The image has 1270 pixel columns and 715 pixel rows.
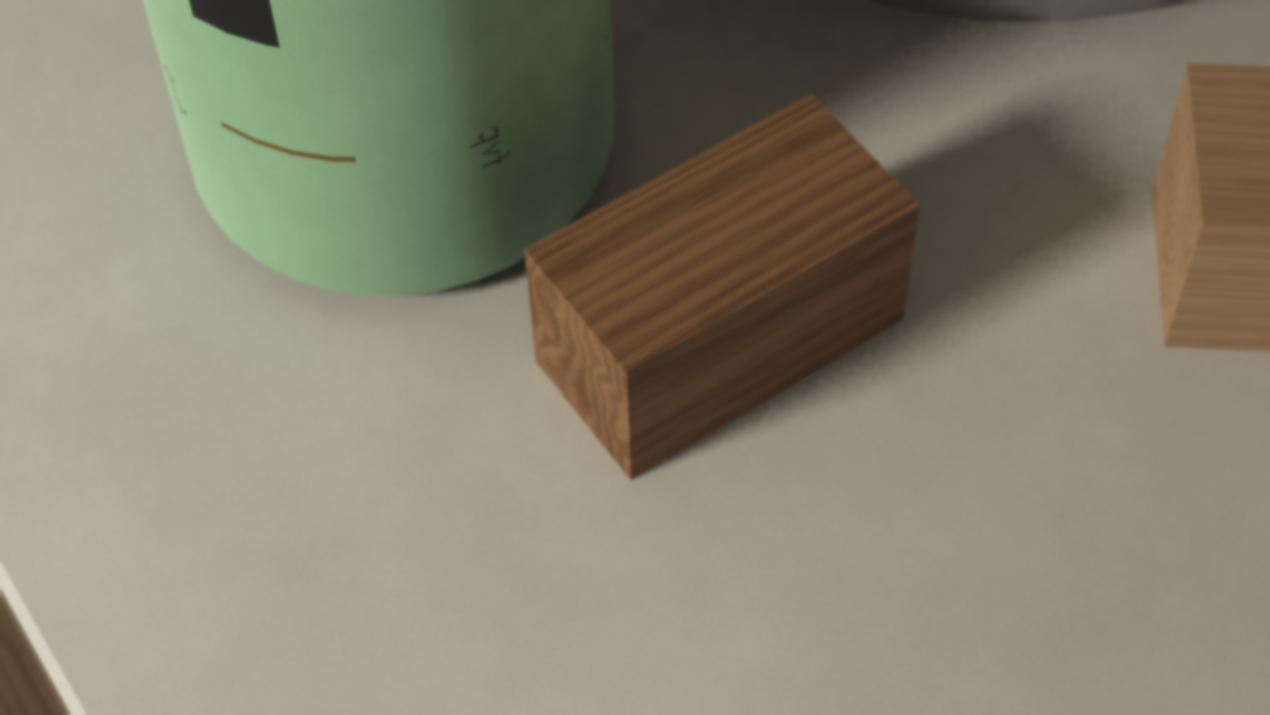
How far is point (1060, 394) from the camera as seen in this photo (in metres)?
0.425

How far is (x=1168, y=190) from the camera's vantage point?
1.424ft

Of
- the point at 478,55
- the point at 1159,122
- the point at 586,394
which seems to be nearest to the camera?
the point at 478,55

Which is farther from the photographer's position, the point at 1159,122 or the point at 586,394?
the point at 1159,122

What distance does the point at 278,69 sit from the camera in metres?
0.382

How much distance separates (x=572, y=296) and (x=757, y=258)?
0.112ft

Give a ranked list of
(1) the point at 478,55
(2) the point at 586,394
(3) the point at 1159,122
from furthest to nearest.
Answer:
(3) the point at 1159,122 → (2) the point at 586,394 → (1) the point at 478,55

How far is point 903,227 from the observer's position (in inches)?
16.08

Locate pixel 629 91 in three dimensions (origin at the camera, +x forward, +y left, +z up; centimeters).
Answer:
(47.1, 0.1, 5.7)

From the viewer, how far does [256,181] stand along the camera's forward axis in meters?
0.414

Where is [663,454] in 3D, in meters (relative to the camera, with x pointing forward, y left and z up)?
(0.416, -0.005, -0.018)

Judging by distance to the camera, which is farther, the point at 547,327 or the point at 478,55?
the point at 547,327

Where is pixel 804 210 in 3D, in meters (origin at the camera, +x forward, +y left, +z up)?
(0.406, -0.031, 0.027)

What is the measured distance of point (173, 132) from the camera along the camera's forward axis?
46.6 centimetres

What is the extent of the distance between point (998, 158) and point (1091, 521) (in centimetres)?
8.7

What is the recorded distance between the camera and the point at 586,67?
16.41 inches

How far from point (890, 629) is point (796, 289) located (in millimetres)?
63

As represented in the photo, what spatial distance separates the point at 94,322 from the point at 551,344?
3.70 inches

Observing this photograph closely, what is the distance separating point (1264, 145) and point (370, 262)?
169mm

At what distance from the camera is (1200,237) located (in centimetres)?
40.2

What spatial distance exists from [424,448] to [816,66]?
0.124 metres

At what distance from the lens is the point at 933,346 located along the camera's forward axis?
0.432m
